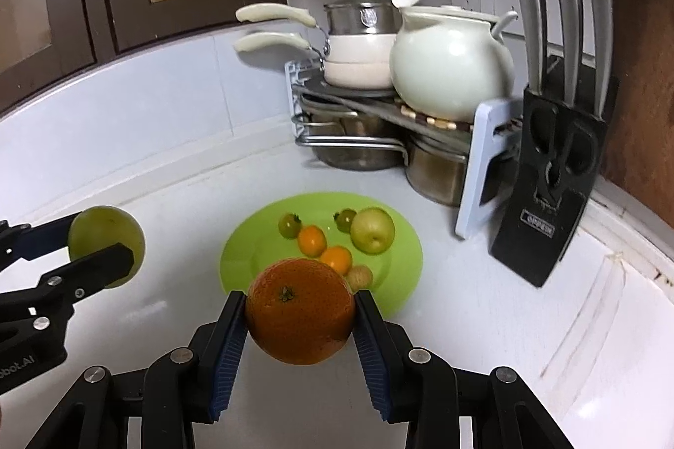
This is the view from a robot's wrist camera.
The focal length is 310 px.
### Is the orange at (300,311) narrow enough to fit between the fingers when they open to 2 cm?
A) Yes
B) No
B

### i need to know: does the orange at (300,311) go farther from the camera or closer to the camera when it's moved to the green plate at (245,251)?
A) farther
B) closer
A

